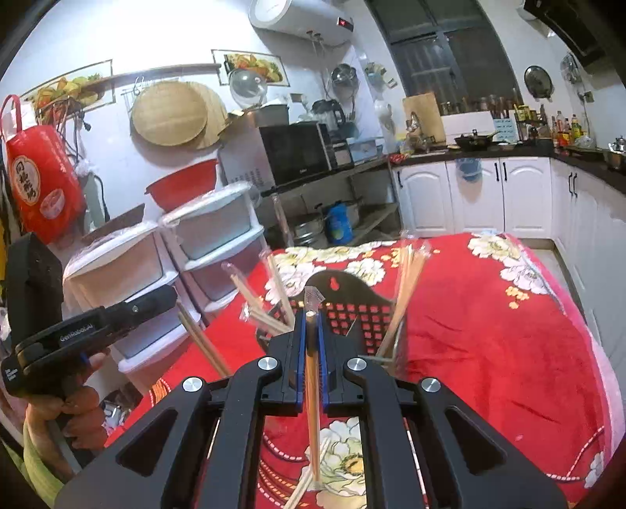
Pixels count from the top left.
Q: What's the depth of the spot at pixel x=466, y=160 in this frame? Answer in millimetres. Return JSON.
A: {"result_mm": 1237}
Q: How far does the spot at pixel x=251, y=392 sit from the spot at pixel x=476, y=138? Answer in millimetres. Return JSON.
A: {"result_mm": 1837}
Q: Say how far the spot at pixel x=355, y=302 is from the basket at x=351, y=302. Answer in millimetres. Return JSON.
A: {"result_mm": 5}
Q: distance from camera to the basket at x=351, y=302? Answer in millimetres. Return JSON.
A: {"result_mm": 284}
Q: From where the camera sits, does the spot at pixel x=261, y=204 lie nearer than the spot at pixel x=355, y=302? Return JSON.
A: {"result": false}
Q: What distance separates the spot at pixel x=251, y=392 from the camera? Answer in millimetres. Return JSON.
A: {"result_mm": 62}
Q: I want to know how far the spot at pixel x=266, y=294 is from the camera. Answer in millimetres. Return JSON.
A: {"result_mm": 603}
